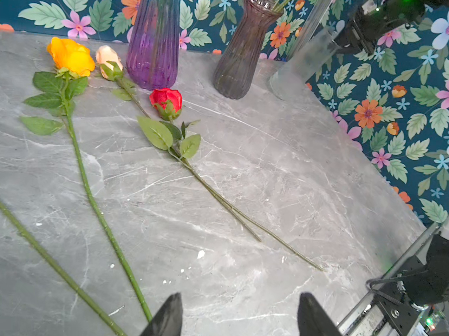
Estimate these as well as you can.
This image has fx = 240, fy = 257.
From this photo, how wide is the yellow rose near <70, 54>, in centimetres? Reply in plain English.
That'd be about 5.1 cm.
